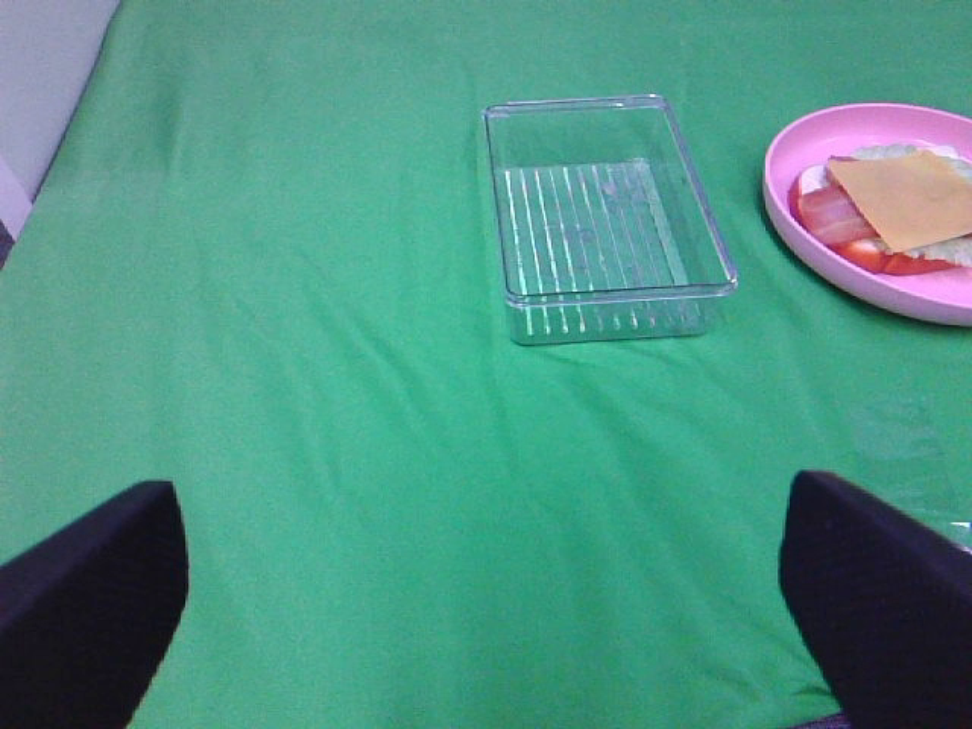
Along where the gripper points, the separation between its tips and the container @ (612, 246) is 15.6 in.
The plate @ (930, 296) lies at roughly 17.6 in from the camera.
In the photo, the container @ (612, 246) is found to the right of the gripper.
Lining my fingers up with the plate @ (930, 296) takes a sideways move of 10.6 in right.
